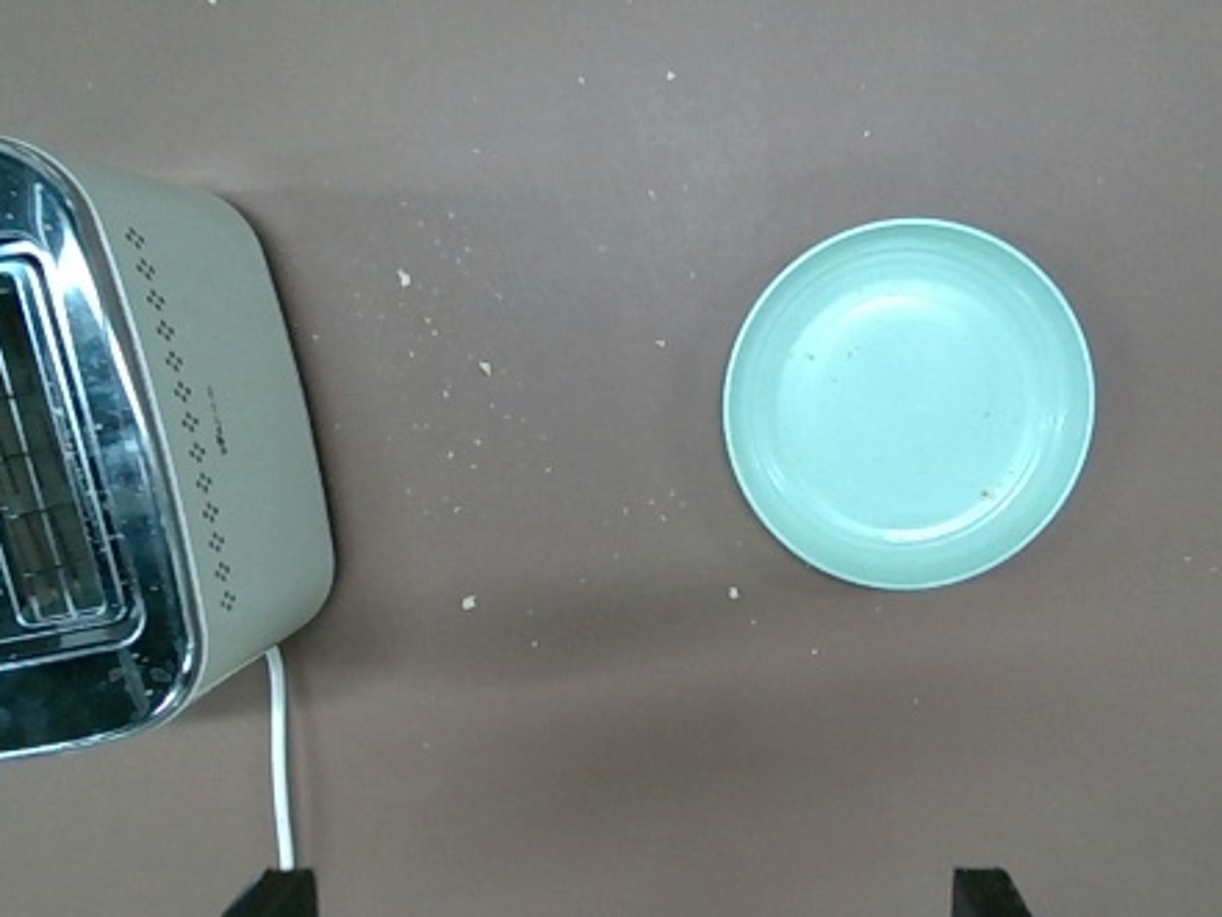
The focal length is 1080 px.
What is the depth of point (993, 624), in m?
0.612
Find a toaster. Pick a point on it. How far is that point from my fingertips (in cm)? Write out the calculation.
Where the fingertips would meet: pixel (640, 891), depth ≈ 16.4 cm
Toaster: pixel (73, 516), depth ≈ 44.3 cm
Ahead = object depth - fingertip depth = 44.3 - 16.4 = 27.9 cm
Right of the fingertips ≈ -25.3 cm
Down from the fingertips ≈ -4.9 cm
Straight-line distance = sqrt(ahead^2 + right^2 + down^2) = sqrt(27.9^2 + (-25.3)^2 + (-4.9)^2) = 38.0 cm
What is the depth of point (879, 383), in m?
0.587
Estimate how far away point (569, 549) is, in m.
0.608
